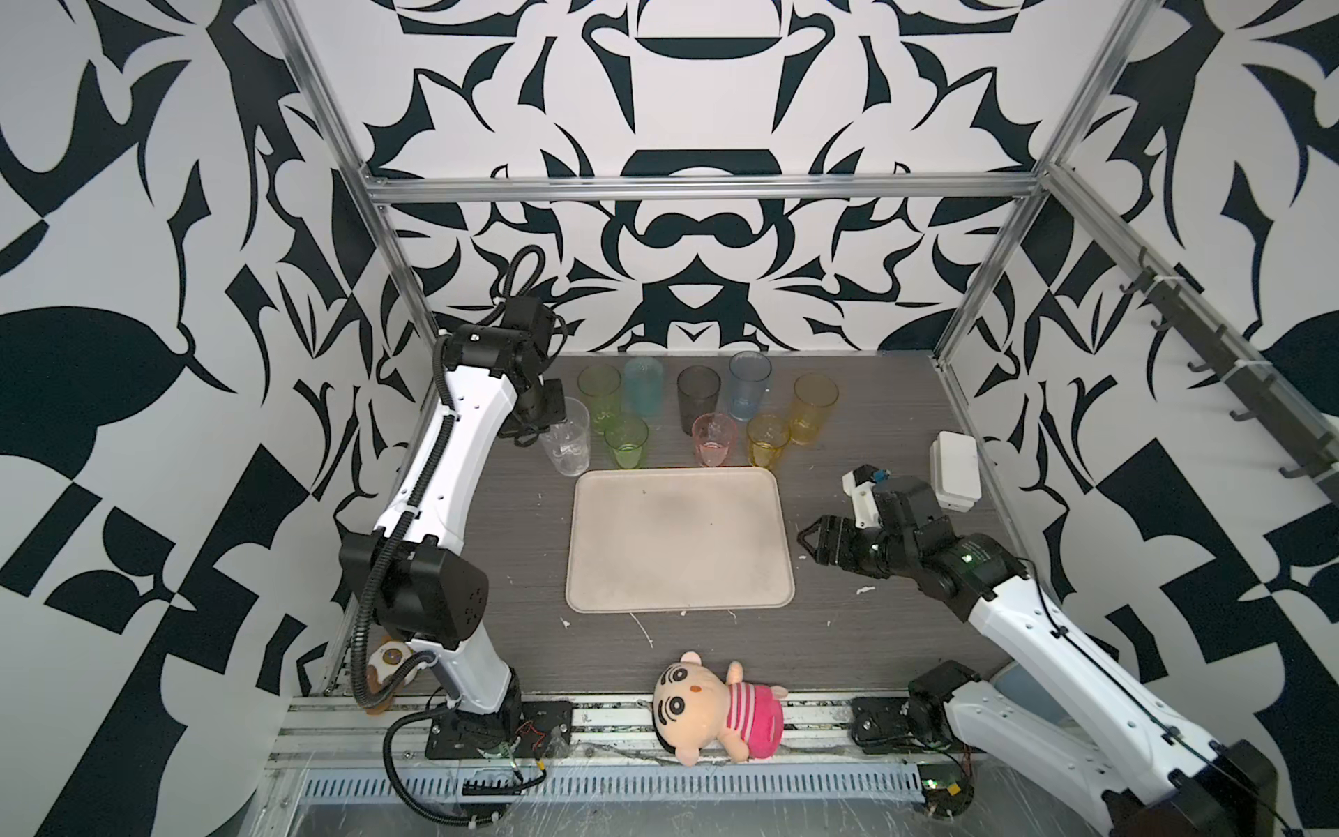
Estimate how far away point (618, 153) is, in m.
0.927
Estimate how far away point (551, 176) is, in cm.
95.8
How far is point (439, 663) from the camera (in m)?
0.541
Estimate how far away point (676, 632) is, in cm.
84.9
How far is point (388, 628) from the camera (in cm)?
49.0
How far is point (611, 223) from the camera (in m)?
1.035
